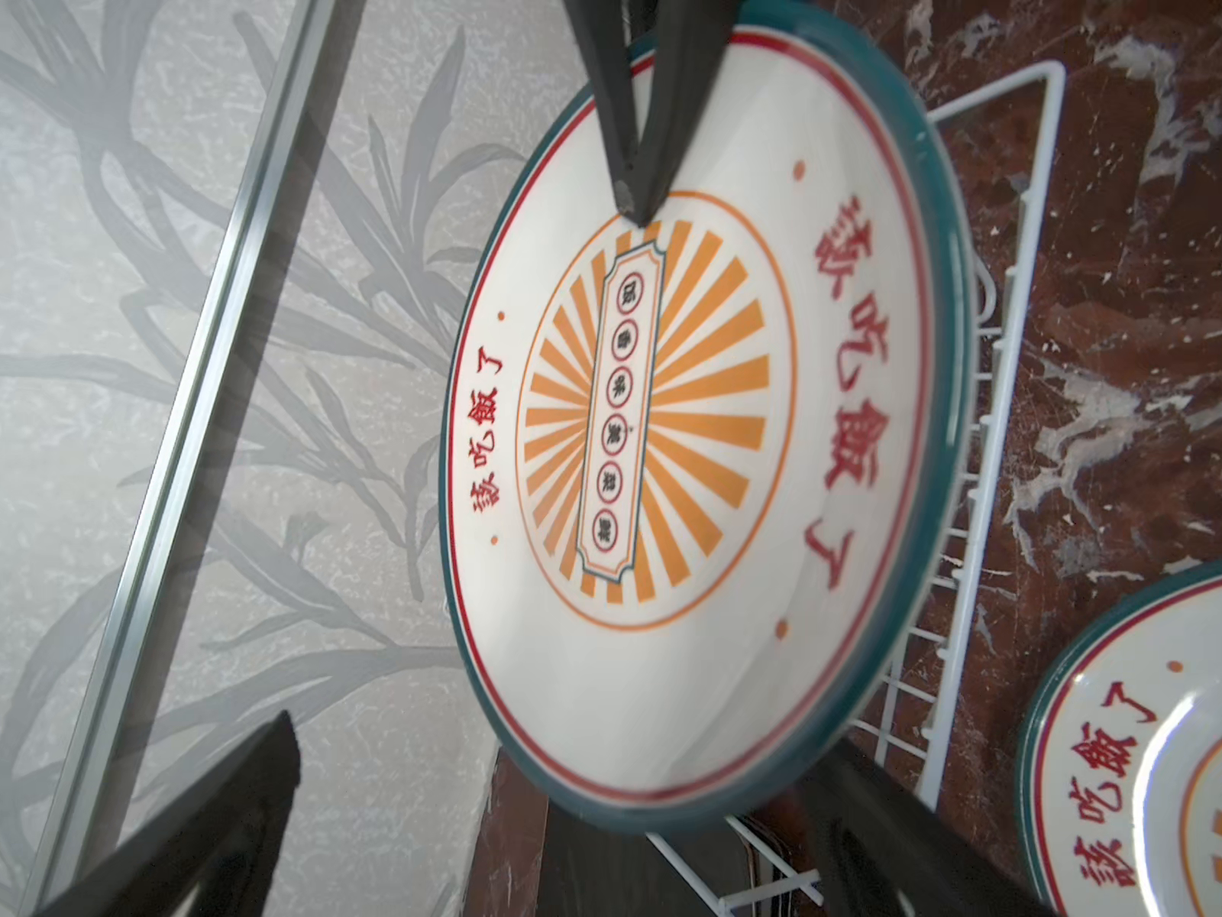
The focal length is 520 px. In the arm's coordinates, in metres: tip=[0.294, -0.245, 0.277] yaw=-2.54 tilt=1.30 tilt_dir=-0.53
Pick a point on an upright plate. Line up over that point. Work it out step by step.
Upright plate: pixel (687, 444)
Spot straight below the gripper: (678, 764)
Error right in the image ≈ 0.018 m
Error up in the image ≈ 0.067 m
Image right, in the arm's axes = (cos(yaw), sin(yaw)) = (cos(-2.54), sin(-2.54)) = (-0.824, -0.566)
Image up, in the arm's axes = (-sin(yaw), cos(yaw)) = (0.566, -0.824)
Move = error right × image right + error up × image up = 0.018 × (-0.824, -0.566) + 0.067 × (0.566, -0.824) = (0.023, -0.065) m
Target = tip + move = (0.294, -0.245) + (0.023, -0.065) = (0.317, -0.310) m
Length of the move = √(0.023² + (-0.065)²) = 0.069 m
Already lined up (within 0.02 m)? 0.069 ≥ 0.02, so no
